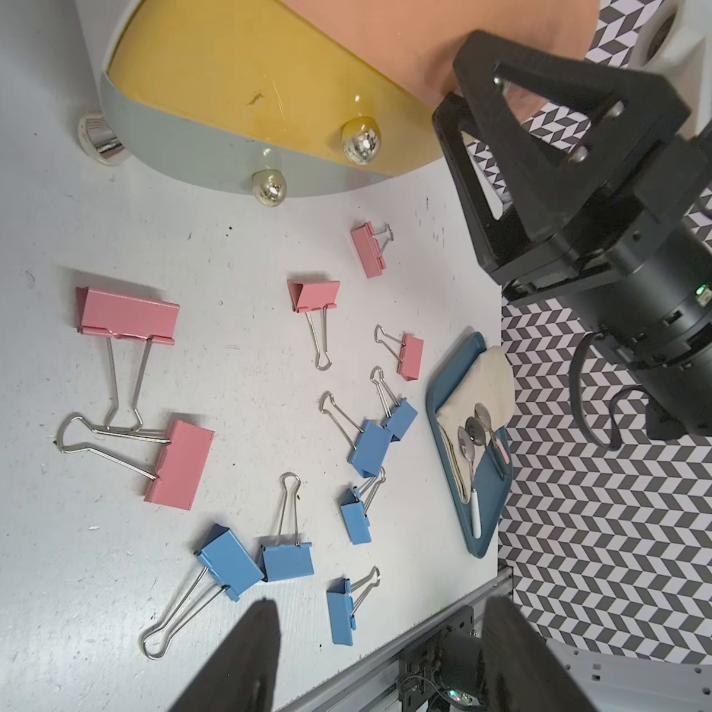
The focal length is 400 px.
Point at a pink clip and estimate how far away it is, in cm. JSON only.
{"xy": [172, 490], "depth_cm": 26.3}
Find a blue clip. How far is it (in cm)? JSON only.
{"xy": [223, 557], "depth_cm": 29.1}
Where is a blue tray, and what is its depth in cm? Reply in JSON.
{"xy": [492, 485], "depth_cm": 73.0}
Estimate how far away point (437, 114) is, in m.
0.201
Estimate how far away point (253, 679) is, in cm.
7.2
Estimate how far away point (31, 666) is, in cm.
21.1
